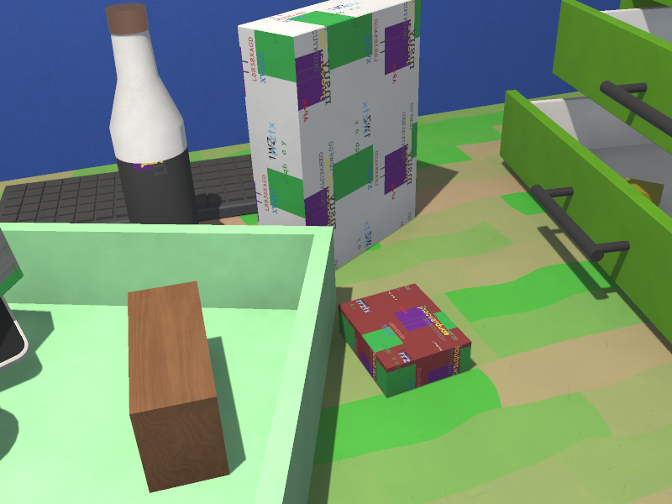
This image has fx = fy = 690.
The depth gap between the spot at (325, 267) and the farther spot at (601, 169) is 8.7 cm.
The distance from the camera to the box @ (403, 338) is 49.4 cm.
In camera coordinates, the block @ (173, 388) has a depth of 39.9 cm.
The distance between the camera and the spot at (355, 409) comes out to 47.4 cm.
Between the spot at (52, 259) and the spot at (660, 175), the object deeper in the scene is the spot at (660, 175).
